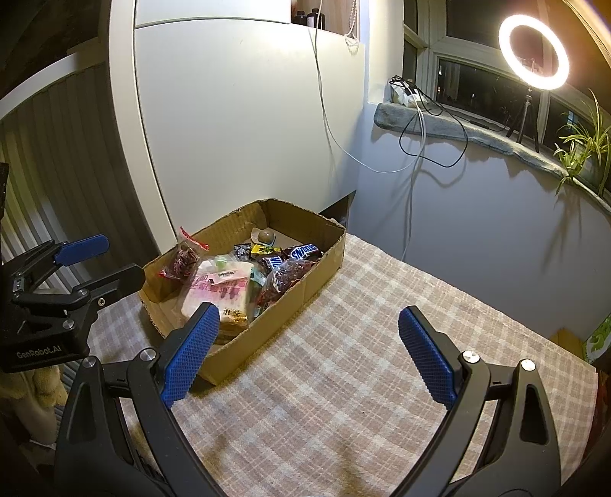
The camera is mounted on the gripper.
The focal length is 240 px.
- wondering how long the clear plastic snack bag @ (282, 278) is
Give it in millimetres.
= 74
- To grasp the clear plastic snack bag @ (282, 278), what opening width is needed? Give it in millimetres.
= 29
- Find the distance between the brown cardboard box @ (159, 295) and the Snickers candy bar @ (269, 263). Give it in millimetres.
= 170
